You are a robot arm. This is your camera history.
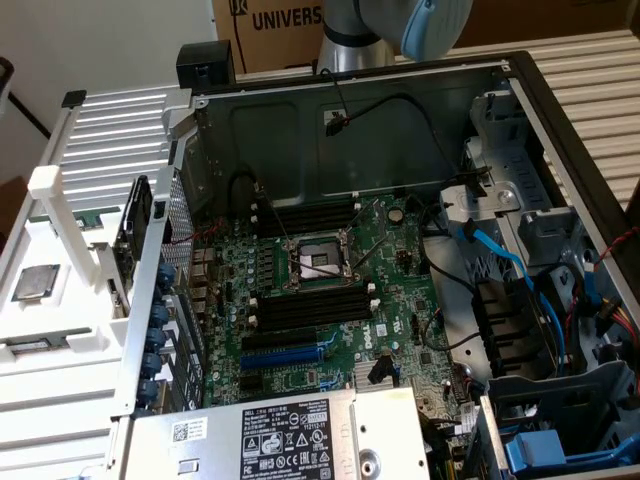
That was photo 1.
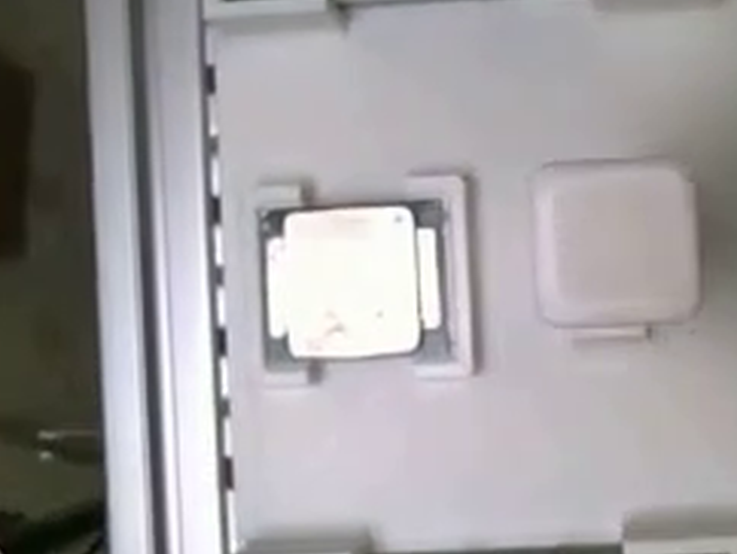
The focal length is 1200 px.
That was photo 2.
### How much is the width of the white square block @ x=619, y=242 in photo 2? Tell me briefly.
The real-world width of the white square block @ x=619, y=242 in photo 2 is close to 2.8 cm.

